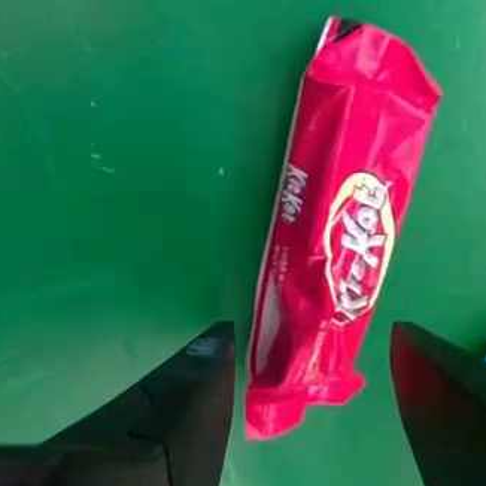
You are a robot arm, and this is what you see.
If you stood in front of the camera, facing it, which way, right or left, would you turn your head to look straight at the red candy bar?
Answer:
left
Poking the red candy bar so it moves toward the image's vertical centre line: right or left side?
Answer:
right
